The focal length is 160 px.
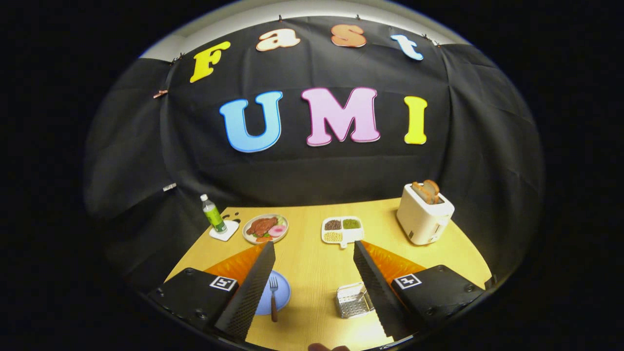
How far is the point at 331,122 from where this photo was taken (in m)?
0.658

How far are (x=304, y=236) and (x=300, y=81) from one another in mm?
752

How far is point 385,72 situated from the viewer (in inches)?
21.16

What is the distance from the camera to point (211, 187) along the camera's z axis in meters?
0.828

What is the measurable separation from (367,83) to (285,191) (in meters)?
0.733

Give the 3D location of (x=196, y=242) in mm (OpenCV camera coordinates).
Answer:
(-544, 315, 527)

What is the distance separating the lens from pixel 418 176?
76.9cm

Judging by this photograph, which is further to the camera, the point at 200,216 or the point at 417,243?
the point at 200,216

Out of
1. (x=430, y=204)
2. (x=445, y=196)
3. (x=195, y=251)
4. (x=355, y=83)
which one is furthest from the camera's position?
(x=445, y=196)

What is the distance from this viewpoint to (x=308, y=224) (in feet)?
2.177

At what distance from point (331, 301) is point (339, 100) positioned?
82.7 centimetres

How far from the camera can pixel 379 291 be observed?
0.225ft

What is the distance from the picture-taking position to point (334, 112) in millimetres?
637

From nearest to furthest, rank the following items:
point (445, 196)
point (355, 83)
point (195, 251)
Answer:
point (195, 251) → point (355, 83) → point (445, 196)

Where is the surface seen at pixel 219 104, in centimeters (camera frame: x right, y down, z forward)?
(-48.7, -44.8, 60.5)

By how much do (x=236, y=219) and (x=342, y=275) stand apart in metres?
0.602

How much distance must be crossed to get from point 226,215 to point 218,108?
660mm

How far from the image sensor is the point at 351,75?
55.6 cm

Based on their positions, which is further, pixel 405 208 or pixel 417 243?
pixel 405 208

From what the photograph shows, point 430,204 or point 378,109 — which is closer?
point 430,204

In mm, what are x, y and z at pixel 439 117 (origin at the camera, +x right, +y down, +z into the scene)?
(693, -413, 620)

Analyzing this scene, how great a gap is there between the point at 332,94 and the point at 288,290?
83.1cm

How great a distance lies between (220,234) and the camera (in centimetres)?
58.7
